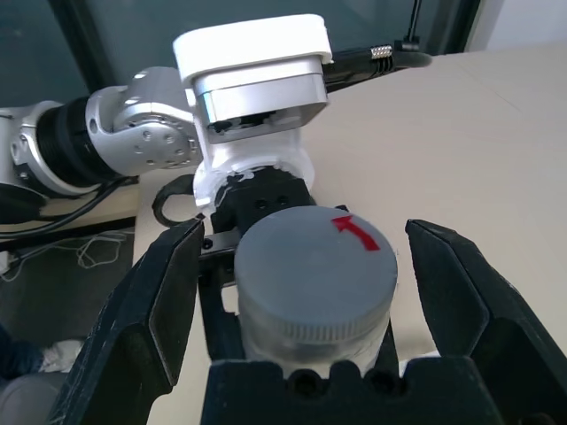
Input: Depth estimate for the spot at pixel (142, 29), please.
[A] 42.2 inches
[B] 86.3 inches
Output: A
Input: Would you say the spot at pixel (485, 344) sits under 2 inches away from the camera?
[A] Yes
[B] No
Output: B
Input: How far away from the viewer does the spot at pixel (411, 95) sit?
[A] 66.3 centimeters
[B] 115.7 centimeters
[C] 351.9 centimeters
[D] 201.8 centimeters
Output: A
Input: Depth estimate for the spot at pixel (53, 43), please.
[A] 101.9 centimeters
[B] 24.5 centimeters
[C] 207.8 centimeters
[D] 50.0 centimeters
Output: A
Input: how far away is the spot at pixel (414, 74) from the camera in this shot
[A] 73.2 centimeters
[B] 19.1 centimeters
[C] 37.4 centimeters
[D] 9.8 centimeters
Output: A
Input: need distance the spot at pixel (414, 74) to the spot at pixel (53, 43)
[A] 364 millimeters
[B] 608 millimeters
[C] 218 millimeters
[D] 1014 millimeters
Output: D
